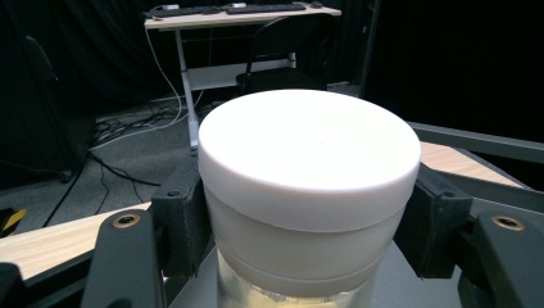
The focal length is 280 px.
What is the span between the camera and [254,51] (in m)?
1.287

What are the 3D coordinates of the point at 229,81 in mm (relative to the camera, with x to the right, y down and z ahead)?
(-308, -530, 2017)

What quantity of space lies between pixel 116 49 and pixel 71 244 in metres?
1.838

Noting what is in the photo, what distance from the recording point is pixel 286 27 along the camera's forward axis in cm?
125.6

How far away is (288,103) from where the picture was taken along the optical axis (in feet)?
0.275

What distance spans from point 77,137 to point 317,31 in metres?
1.394

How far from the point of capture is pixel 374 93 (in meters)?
1.436

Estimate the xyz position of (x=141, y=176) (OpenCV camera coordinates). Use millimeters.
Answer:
(-695, 116, 1489)

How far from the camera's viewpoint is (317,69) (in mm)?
1754

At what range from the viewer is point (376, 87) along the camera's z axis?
1.415 m

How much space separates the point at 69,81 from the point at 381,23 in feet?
5.543

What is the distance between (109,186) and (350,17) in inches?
82.74

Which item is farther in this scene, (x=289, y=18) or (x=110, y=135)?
(x=110, y=135)

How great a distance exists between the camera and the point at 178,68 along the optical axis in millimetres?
1979

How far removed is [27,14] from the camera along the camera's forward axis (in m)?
1.232

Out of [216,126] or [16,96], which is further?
[16,96]

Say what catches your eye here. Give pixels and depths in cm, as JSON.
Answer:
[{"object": "white-lidded jar", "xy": [307, 186], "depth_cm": 5.0}]

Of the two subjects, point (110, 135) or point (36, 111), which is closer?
point (36, 111)
